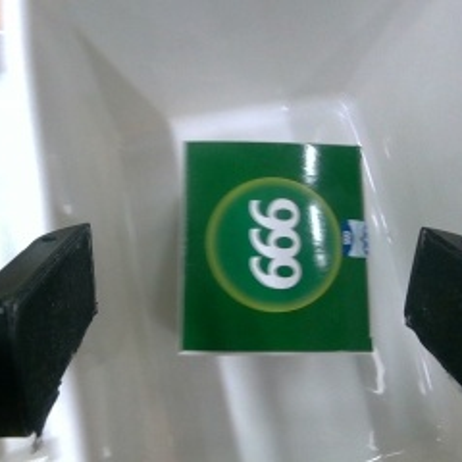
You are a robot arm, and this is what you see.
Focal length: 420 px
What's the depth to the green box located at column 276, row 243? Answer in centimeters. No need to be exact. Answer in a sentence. The z-distance from the camera to the green box located at column 276, row 243 is 17 centimeters.
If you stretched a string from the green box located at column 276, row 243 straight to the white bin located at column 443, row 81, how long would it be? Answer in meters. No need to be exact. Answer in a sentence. The estimated distance from the white bin located at column 443, row 81 to the green box located at column 276, row 243 is 0.11 meters.
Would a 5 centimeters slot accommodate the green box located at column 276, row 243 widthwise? Nope
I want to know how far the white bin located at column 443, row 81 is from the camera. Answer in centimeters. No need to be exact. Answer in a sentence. Along the camera's viewing axis, the white bin located at column 443, row 81 is 19 centimeters out.
